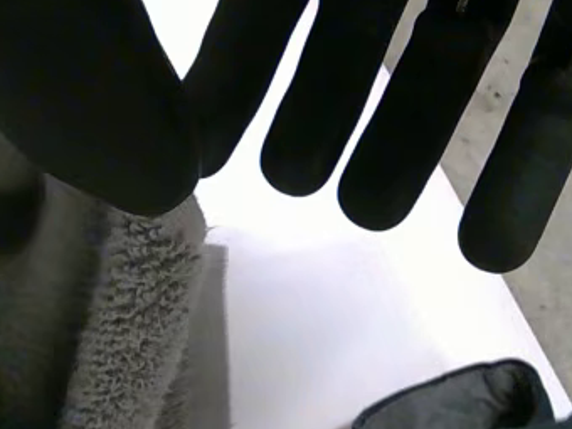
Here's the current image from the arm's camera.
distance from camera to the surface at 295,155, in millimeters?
134 millimeters
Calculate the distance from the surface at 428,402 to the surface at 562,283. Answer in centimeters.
33.0 centimeters
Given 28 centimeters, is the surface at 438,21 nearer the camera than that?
yes
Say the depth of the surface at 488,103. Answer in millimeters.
607 millimeters
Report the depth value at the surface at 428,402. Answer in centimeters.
31.5 centimeters
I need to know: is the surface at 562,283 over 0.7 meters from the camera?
no
